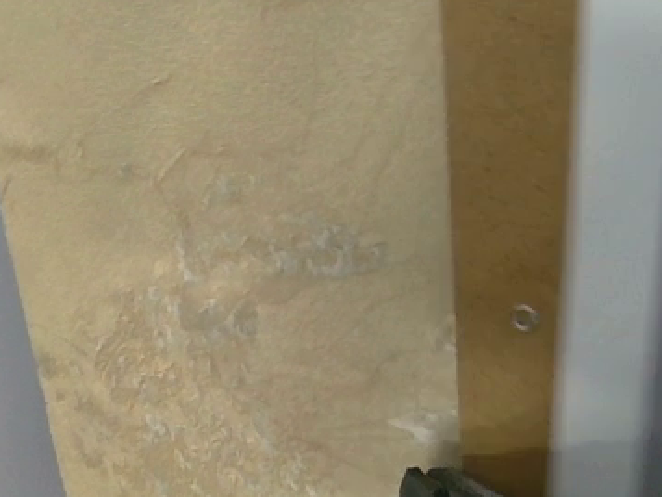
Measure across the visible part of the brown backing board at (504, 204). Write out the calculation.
Actual size ~ 1.7 cm
Edge pixels: (451, 204), (566, 204)
Apparent size = 566 - 451 = 115 px
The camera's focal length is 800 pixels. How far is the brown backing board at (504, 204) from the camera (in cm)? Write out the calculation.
Depth = focal length * actual size / apparent size = 800 * 1.7 / 115 = 11.8 cm
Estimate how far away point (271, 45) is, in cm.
14.5
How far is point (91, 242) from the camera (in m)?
0.202
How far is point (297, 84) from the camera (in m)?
0.144
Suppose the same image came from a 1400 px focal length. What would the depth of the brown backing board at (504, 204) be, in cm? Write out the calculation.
Depth = focal length * actual size / apparent size = 1400 * 1.7 / 115 = 20.7 cm
